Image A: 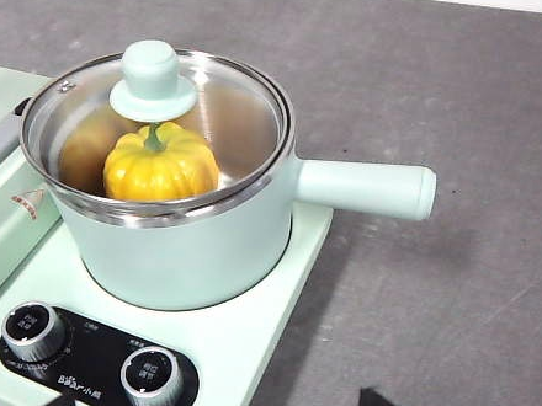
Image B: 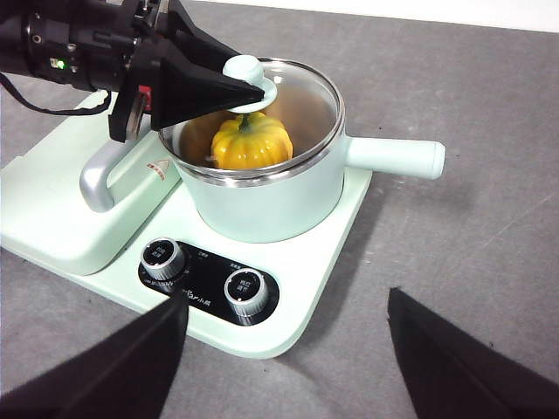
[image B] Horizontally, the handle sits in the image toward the right.
